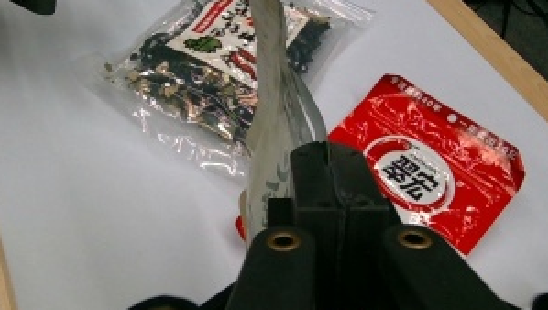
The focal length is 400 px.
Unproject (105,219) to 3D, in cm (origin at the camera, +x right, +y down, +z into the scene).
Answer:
(-13.3, 5.0, 31.8)

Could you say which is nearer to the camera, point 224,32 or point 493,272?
point 493,272

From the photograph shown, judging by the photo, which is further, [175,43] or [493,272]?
[175,43]

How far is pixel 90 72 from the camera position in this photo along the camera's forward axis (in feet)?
1.27

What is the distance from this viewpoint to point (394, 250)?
2.69 inches

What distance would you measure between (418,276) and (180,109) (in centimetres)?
31.9

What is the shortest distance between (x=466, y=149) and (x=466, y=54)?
166 mm

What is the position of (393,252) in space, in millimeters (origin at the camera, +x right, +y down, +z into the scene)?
(21, 17, 68)

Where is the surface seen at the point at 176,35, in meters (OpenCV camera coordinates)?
(-0.095, -0.118, 0.393)

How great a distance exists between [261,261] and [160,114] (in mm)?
314

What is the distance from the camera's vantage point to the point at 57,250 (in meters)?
0.30

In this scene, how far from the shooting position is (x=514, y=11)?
5.209 ft

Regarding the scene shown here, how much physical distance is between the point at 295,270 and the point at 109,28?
1.387 ft

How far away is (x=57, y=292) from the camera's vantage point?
28.9cm

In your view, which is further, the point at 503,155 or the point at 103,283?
the point at 503,155

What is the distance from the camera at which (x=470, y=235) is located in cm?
32.2

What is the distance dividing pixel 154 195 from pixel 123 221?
0.101 ft

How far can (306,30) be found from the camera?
41.6 centimetres

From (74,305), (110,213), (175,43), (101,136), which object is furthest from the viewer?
(175,43)

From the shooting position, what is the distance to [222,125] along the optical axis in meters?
0.35

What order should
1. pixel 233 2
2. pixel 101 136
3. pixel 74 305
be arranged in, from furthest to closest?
pixel 233 2, pixel 101 136, pixel 74 305

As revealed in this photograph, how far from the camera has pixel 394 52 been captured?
442 mm

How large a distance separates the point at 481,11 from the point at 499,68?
1310mm
